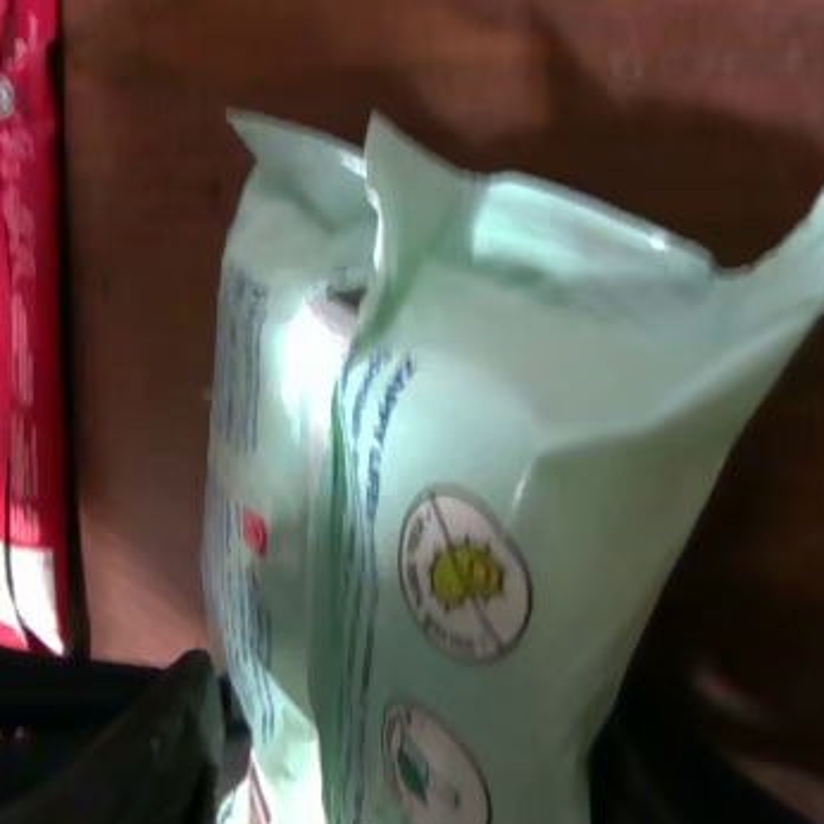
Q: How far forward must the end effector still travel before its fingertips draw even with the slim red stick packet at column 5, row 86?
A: About 9.8 cm
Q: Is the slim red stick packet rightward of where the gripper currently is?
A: No
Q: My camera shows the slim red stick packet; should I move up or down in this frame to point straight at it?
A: Up
